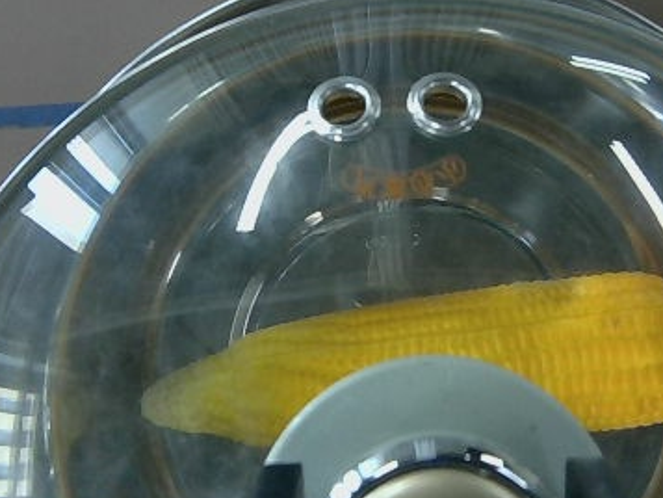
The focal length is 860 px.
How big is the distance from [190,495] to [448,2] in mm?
152

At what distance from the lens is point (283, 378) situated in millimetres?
254

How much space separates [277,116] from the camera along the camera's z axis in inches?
9.02

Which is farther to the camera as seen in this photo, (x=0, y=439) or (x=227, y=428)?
(x=227, y=428)

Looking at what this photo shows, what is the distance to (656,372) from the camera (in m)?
0.254

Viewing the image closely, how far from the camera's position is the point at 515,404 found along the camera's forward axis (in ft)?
0.528

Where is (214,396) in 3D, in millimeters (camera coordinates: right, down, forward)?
(-33, 42, 251)

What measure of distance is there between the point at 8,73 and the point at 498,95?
9.58 inches

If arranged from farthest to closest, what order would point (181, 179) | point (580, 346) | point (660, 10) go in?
1. point (660, 10)
2. point (580, 346)
3. point (181, 179)

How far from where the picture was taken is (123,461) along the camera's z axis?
9.54 inches

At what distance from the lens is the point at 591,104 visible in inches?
8.61

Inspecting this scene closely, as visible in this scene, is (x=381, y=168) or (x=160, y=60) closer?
(x=160, y=60)

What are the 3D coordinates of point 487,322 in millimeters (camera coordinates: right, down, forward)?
(47, 22, 258)

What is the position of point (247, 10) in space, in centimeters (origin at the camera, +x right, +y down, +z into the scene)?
(-2.3, -6.4, 22.8)

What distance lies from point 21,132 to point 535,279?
0.773ft

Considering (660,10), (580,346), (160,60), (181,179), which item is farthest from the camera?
(660,10)

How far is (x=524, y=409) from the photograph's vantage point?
0.160m

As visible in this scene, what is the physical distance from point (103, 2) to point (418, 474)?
29.9 cm

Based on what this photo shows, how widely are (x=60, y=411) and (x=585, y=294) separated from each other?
0.497ft

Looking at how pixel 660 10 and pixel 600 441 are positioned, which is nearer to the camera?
pixel 600 441

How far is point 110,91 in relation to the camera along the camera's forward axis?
0.692 ft

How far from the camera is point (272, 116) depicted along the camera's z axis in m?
0.229

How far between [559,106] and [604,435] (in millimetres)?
110
